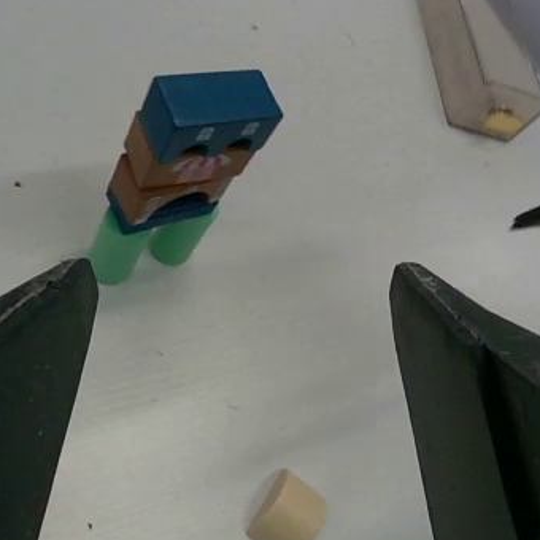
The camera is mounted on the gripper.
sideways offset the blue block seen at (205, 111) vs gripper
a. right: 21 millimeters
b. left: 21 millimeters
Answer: b
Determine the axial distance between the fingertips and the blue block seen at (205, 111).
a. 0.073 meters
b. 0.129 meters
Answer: b
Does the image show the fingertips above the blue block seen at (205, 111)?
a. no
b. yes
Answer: a
